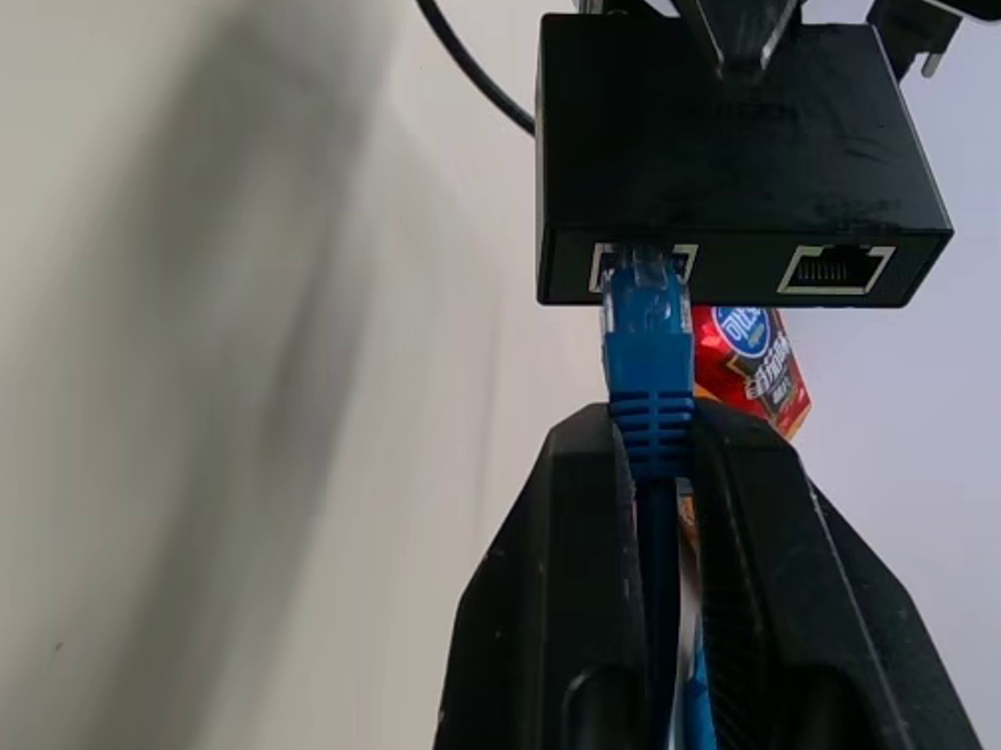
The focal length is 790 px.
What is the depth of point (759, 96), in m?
0.118
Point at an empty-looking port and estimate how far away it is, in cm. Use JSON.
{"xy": [822, 271], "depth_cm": 12.0}
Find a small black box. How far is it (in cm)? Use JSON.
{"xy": [787, 186], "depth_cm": 11.2}
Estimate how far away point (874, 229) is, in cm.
10.9
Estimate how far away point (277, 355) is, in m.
0.191
